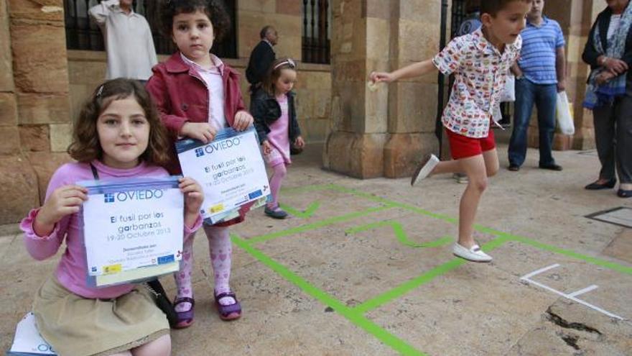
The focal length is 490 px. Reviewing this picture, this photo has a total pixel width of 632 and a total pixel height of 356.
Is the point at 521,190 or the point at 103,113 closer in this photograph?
the point at 103,113

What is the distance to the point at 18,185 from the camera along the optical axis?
3465 mm

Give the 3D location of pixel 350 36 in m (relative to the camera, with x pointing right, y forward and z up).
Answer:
(0.39, 5.46, 1.58)

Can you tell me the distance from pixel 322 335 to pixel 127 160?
1086mm

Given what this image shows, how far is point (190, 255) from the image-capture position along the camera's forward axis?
229 cm

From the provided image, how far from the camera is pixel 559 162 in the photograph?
6387mm

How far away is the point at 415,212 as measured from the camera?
405 cm

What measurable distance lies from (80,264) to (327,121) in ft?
24.4

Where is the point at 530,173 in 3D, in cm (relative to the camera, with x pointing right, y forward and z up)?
(248, 567, 5)

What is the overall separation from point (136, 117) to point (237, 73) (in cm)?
64

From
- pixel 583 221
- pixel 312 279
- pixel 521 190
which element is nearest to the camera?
pixel 312 279

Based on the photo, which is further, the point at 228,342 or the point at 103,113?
the point at 228,342

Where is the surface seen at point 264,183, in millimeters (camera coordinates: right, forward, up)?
(-229, 2184, -26)

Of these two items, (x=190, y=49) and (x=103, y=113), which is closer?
(x=103, y=113)

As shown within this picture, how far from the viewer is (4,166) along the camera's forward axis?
11.4 feet

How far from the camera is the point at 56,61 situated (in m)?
3.60

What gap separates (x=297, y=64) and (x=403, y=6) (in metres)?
3.45

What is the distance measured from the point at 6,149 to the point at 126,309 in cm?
239

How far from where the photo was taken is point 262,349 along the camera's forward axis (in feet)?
6.59

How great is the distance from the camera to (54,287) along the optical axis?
5.96ft

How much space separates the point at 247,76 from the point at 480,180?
488 cm

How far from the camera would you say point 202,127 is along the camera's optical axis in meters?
1.98

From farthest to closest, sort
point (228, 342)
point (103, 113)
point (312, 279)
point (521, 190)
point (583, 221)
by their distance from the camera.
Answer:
point (521, 190), point (583, 221), point (312, 279), point (228, 342), point (103, 113)
